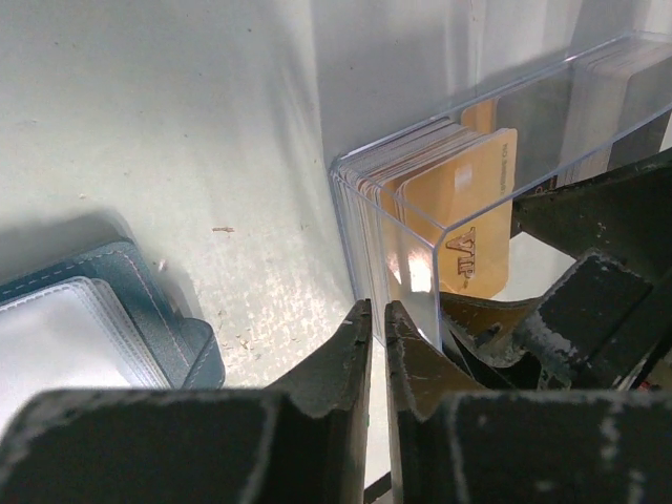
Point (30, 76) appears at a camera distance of eleven centimetres.
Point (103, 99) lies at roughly twelve centimetres from the camera.
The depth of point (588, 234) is seventeen centimetres.
